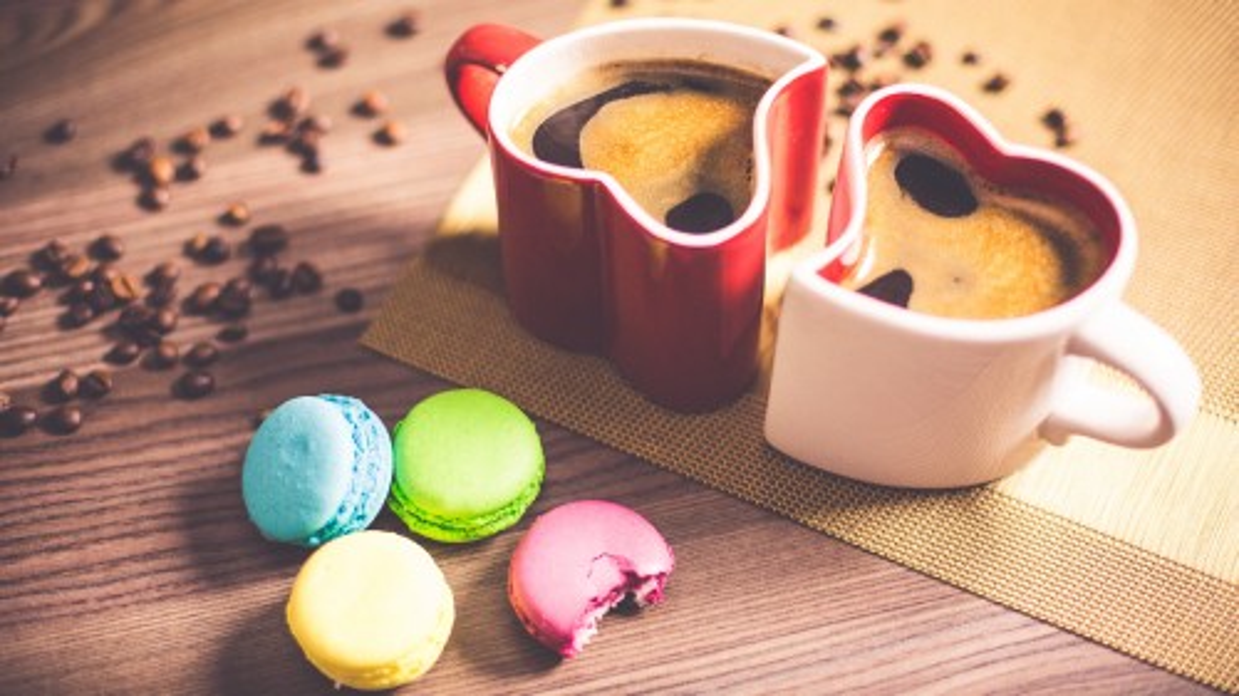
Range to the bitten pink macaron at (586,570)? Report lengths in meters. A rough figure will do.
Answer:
The bitten pink macaron at (586,570) sits about 0.49 meters away.
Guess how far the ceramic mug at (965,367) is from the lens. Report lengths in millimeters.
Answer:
Its depth is about 470 millimeters.
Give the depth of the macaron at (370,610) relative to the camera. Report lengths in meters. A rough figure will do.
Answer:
The camera is 0.48 meters from the macaron at (370,610).
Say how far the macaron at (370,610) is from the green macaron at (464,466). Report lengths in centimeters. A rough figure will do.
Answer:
Around 5 centimeters.
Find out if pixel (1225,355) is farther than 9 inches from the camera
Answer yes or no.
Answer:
yes
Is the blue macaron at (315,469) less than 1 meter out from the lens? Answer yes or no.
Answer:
yes
